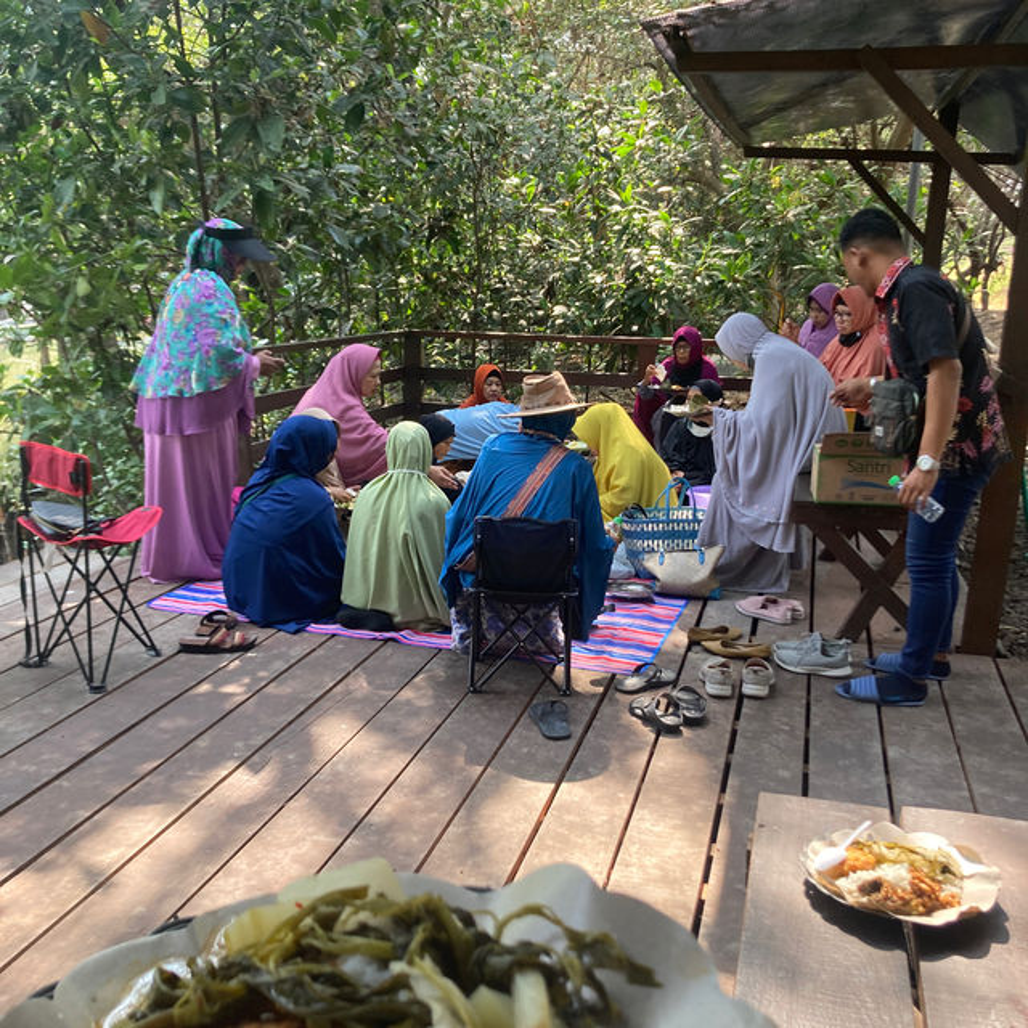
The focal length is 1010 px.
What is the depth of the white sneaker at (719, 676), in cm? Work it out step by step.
Opposite edges: (717, 657), (717, 699)
Physical size across the line of sight ≈ 15.6 cm
Apparent size = 699 - 657 = 42 px
Depth = focal length × physical size / apparent size = 1010 × 15.6 / 42 = 375.1 cm
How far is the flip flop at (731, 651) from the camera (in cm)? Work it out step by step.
Opposite edges: (702, 648), (771, 651)
Physical size across the line of sight ≈ 28.2 cm
Apparent size = √((771 - 702)² + (651 - 648)²) = 69 px
Depth = focal length × physical size / apparent size = 1010 × 28.2 / 69 = 412.8 cm
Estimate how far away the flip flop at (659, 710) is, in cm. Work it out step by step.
Opposite edges: (629, 712), (681, 712)
Physical size across the line of sight ≈ 18.2 cm
Apparent size = 681 - 629 = 52 px
Depth = focal length × physical size / apparent size = 1010 × 18.2 / 52 = 353.5 cm
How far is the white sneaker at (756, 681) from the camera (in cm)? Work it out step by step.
Opposite edges: (758, 658), (758, 700)
Physical size across the line of sight ≈ 15.6 cm
Apparent size = 700 - 658 = 42 px
Depth = focal length × physical size / apparent size = 1010 × 15.6 / 42 = 375.1 cm
